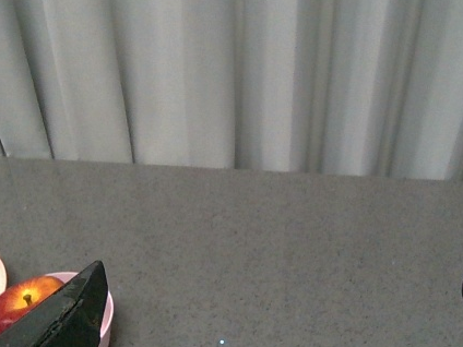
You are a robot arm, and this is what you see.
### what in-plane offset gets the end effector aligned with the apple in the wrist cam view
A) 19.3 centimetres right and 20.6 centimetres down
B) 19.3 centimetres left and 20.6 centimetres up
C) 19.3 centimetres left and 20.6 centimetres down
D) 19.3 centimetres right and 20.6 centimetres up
C

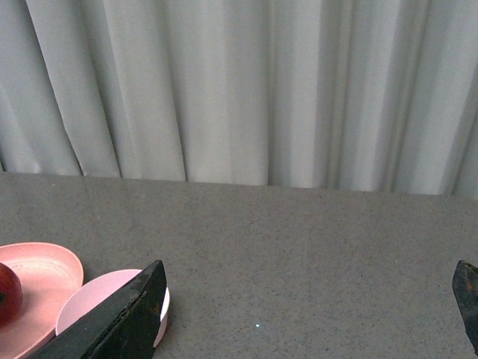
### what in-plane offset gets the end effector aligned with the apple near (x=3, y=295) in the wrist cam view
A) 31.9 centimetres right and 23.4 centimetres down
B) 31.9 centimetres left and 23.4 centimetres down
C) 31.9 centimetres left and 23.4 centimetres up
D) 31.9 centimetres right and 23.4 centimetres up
B

